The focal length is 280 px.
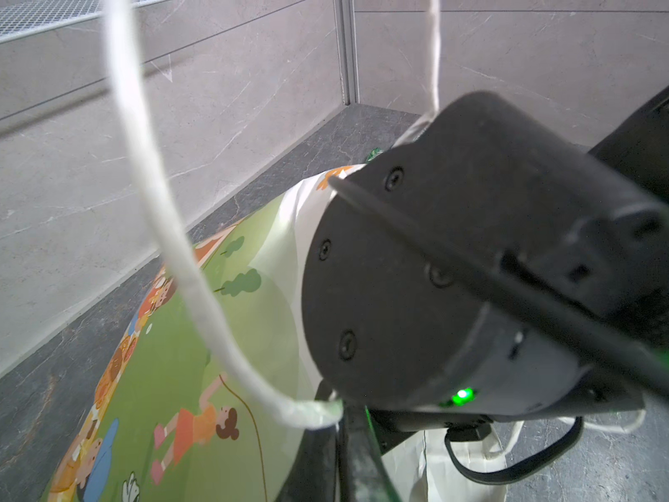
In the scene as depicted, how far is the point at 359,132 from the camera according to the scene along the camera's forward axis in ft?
2.085

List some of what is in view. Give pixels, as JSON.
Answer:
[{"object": "white cord handle", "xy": [146, 174]}]

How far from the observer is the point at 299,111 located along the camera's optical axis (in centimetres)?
65.7

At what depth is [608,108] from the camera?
1.625 feet

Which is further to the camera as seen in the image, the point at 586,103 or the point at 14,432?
the point at 586,103

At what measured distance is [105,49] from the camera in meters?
0.350

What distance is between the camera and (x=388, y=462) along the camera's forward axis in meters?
0.200

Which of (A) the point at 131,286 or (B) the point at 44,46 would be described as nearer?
(B) the point at 44,46

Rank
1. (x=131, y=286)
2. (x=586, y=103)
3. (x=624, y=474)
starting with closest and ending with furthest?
(x=624, y=474), (x=131, y=286), (x=586, y=103)

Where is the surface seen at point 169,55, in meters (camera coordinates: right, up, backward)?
(-0.247, 0.274, -0.410)

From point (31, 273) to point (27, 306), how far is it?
0.045 meters

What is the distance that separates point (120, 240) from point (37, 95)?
19.7 centimetres

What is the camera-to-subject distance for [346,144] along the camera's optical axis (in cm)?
61.1

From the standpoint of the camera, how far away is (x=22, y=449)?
1.019 ft

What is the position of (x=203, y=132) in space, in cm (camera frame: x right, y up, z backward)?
(-23.1, 19.8, -49.2)

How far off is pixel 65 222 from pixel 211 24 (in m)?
0.353

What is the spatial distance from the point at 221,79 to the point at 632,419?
0.671m

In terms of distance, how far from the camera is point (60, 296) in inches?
16.24
